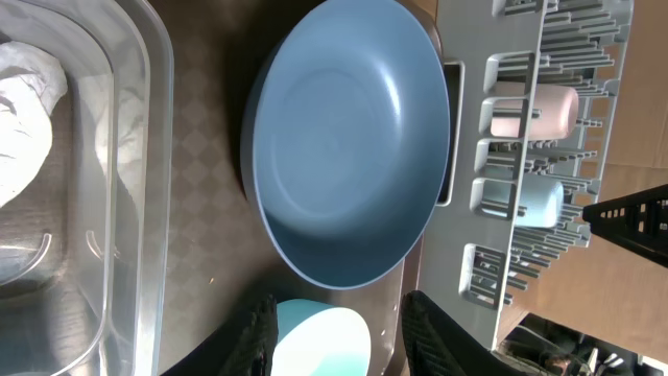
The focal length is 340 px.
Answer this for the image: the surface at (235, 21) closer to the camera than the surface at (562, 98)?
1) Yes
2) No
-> 1) Yes
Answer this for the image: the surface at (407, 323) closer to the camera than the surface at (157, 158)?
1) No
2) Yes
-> 2) Yes
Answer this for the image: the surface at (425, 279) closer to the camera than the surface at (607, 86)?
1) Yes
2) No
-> 1) Yes
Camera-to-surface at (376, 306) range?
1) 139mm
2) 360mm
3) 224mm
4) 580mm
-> 2) 360mm
